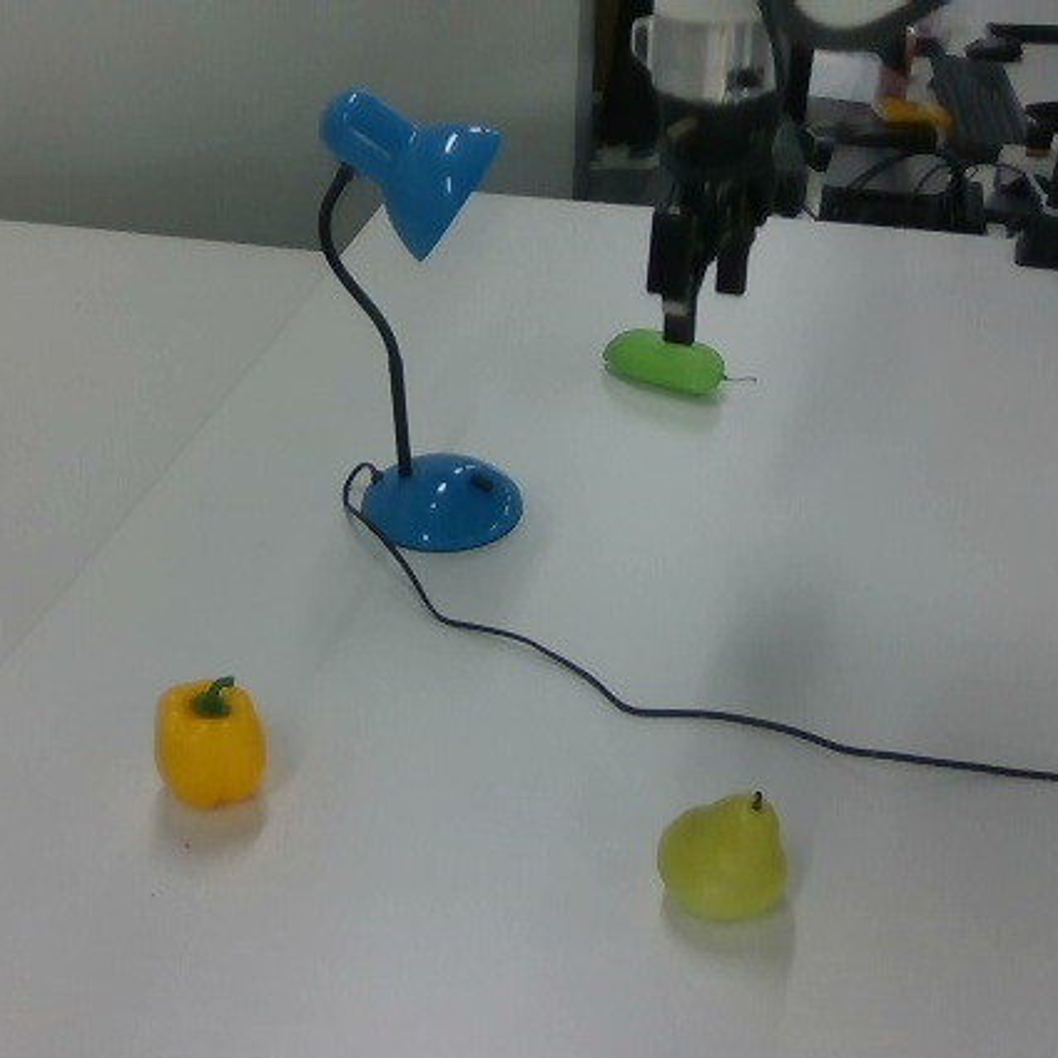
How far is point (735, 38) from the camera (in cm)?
94.3
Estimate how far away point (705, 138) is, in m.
0.988
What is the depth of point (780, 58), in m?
0.966
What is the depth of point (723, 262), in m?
1.116
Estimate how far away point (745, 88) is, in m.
0.962
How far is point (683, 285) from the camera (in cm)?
101.3
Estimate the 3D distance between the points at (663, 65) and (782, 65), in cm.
7.6
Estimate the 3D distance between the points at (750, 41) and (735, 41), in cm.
1.0
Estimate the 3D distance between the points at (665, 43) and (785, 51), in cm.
7.7
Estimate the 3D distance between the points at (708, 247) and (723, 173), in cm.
5.2
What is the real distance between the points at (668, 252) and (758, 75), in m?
0.121
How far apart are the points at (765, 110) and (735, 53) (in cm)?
5.3
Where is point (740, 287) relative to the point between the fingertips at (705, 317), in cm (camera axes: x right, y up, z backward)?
3.0, 2.6, -2.0
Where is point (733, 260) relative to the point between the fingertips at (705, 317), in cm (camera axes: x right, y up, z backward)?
2.3, 4.4, -1.2
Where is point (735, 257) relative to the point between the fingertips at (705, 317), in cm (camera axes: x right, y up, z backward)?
2.4, 4.5, -1.0
